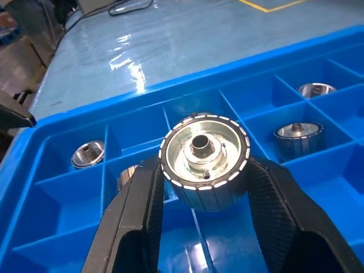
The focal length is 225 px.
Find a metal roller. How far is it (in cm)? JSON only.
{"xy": [204, 160], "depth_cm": 8.6}
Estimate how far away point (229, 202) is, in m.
0.089
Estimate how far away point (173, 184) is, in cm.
8.7
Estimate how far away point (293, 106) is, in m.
0.161
